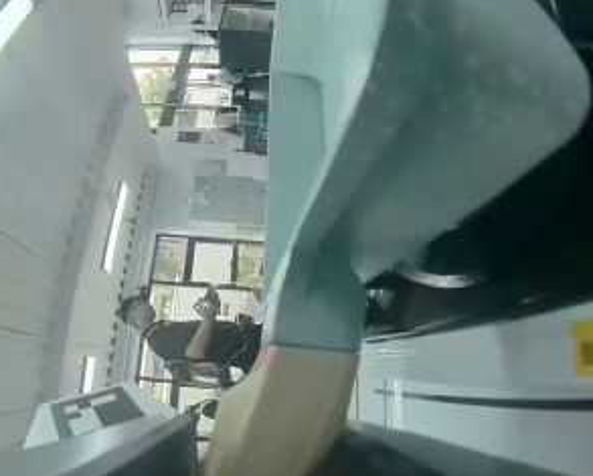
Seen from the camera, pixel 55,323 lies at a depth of 242 centimetres.
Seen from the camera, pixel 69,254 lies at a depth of 275 centimetres.
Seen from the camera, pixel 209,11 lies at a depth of 245 centimetres.
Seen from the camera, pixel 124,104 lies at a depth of 361 centimetres.
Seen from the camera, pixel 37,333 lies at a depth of 218 centimetres.
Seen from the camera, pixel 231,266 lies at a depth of 508 centimetres.
